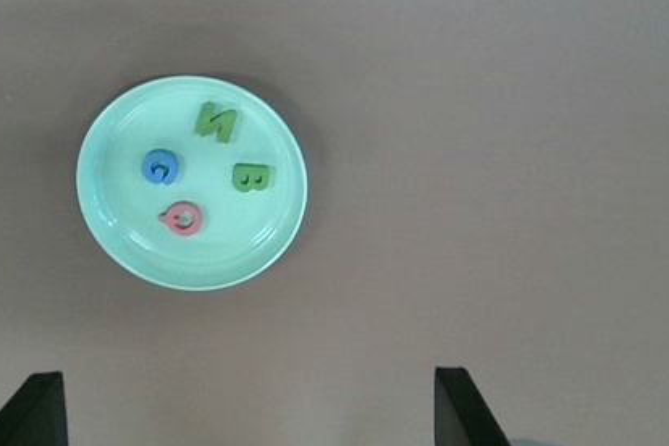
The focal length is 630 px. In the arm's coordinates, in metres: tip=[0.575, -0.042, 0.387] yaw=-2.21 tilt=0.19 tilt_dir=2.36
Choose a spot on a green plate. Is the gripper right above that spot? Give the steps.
Green plate: at (193, 186)
Going straight down, the gripper lands at: (285, 84)
Offset right in the picture ≈ -0.084 m
Offset up in the picture ≈ -0.091 m
Picture right, in the arm's axes = (cos(yaw), sin(yaw)) = (cos(-2.21), sin(-2.21)) = (-0.597, -0.803)
Picture up, in the arm's axes = (-sin(yaw), cos(yaw)) = (0.803, -0.597)
Move = offset right * picture right + offset up * picture up = -0.084 * (-0.597, -0.803) + (-0.091) * (0.803, -0.597) = (-0.023, 0.122) m
Target = tip + move = (0.575, -0.042) + (-0.023, 0.122) = (0.552, 0.080) m
Length of the move = sqrt((-0.023)^2 + 0.122^2) = 0.124 m
Lined up (within 0.02 m)? 0.124 >= 0.02, so no
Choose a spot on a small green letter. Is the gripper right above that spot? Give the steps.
Small green letter: at (210, 122)
Going straight down, the gripper lands at: (285, 84)
Offset right in the picture ≈ -0.065 m
Offset up in the picture ≈ -0.031 m
Picture right, in the arm's axes = (cos(yaw), sin(yaw)) = (cos(-2.21), sin(-2.21)) = (-0.597, -0.803)
Picture up, in the arm's axes = (-sin(yaw), cos(yaw)) = (0.803, -0.597)
Move = offset right * picture right + offset up * picture up = -0.065 * (-0.597, -0.803) + (-0.031) * (0.803, -0.597) = (0.014, 0.071) m
Target = tip + move = (0.575, -0.042) + (0.014, 0.071) = (0.589, 0.029) m
Length of the move = sqrt(0.014^2 + 0.071^2) = 0.072 m
Lined up (within 0.02 m)? 0.072 >= 0.02, so no
